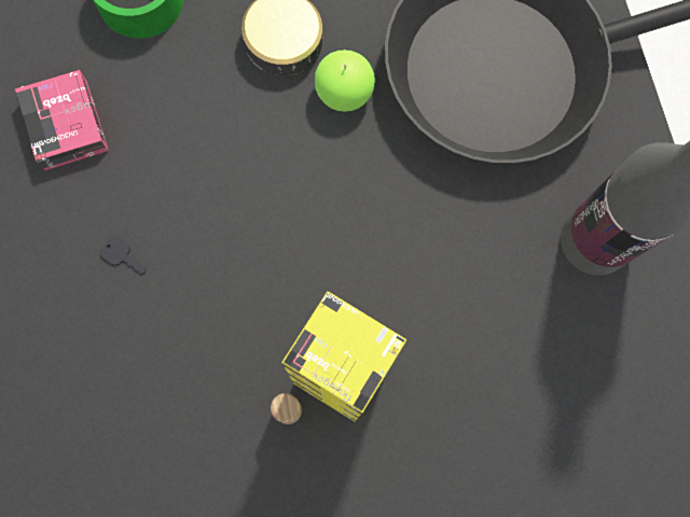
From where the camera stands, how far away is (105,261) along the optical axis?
84.6cm

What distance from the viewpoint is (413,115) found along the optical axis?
2.779 ft

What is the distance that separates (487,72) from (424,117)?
0.090m

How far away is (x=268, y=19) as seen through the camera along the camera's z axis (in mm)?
872

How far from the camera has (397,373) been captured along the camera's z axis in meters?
0.825

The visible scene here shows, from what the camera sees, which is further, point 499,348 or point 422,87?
point 422,87

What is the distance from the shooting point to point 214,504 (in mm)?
794

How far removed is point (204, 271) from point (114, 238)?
9.7cm

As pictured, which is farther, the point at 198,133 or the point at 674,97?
the point at 674,97

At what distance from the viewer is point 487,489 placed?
801 millimetres

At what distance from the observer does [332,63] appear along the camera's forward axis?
84.0 cm

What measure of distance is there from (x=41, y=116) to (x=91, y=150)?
5.8 centimetres

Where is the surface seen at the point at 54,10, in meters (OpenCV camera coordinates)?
(-0.315, -0.270, 0.908)

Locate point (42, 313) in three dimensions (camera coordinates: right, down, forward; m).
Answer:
(-0.300, 0.055, 0.833)

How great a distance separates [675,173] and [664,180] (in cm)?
1.2

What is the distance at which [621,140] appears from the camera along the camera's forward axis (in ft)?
2.906

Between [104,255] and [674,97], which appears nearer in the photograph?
[104,255]
